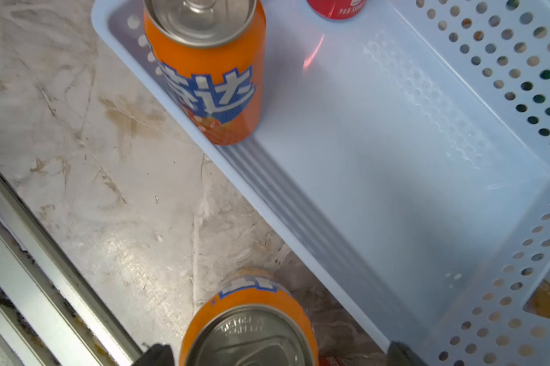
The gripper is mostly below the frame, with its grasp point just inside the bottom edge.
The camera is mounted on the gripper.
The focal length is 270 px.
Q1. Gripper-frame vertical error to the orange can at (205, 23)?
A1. Up by 10.4 centimetres

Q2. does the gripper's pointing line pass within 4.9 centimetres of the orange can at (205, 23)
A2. No

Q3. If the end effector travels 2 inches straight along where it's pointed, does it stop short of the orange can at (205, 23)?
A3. Yes

